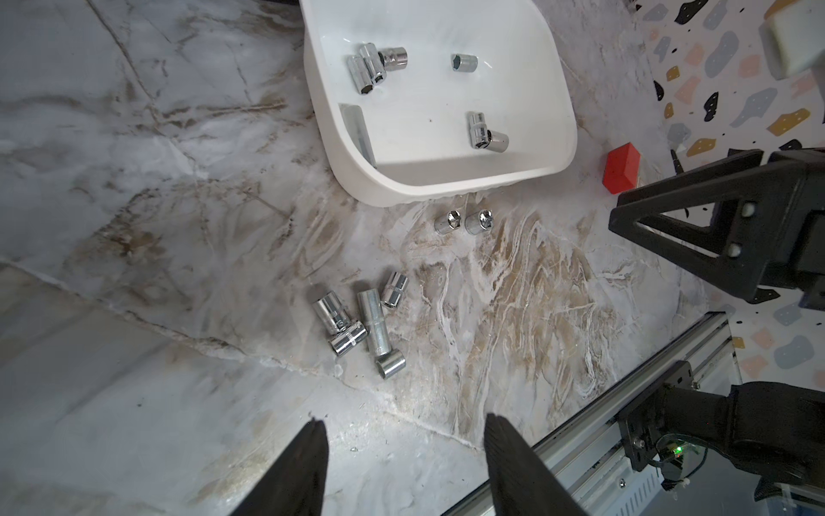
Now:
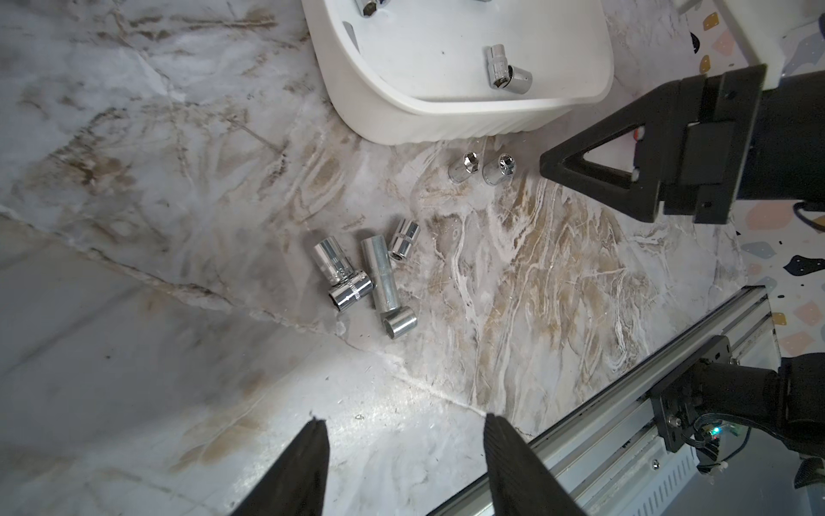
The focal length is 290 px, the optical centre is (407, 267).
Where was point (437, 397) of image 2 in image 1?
[423, 429]
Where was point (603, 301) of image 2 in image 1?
[574, 334]
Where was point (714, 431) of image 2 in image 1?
[678, 450]
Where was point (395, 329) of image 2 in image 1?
[386, 371]
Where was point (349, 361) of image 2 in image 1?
[345, 399]
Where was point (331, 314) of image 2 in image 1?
[330, 359]
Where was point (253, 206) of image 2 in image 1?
[264, 266]
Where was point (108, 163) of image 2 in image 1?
[143, 236]
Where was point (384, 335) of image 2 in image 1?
[376, 375]
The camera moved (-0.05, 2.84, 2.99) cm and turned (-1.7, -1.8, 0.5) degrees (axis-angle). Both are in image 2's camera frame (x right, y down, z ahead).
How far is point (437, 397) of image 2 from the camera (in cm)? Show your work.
Same point in image 1: (423, 429)
Lens distortion: small, but non-square pixels can throw off triangulation
Estimated depth ≈ 21.5 cm
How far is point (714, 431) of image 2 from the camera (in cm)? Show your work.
Same point in image 1: (678, 450)
Lens distortion: small, but non-square pixels can throw off triangulation
Estimated depth ≈ 36.9 cm
